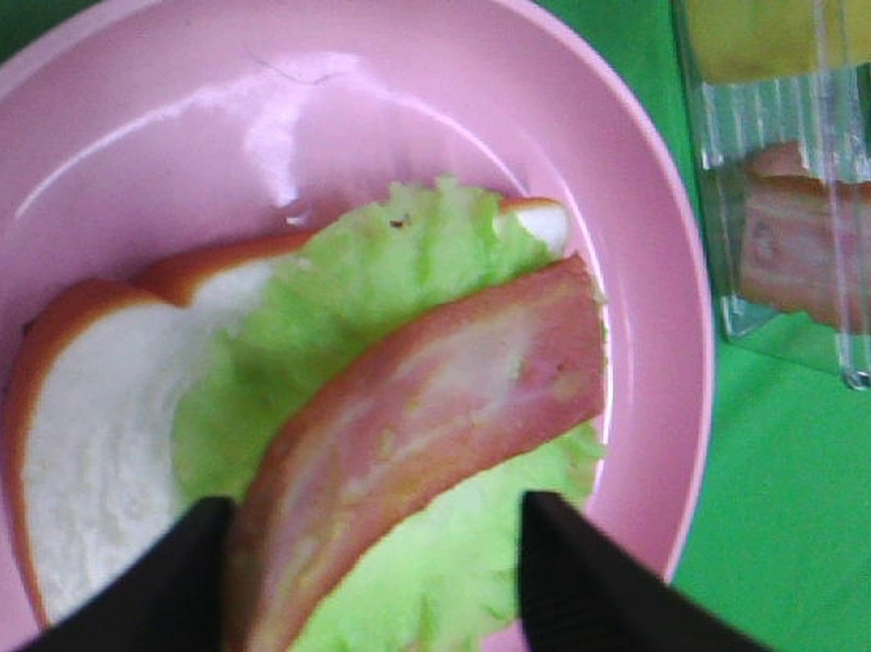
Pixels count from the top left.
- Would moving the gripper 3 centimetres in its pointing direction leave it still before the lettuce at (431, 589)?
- Yes.
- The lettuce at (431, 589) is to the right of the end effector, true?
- Yes.
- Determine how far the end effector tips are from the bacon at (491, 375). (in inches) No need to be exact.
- Approximately 3 inches.
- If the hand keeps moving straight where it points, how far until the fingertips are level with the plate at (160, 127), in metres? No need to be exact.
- That'd be 0.06 metres.
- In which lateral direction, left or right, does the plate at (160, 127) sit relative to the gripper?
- Left, judging by the image.
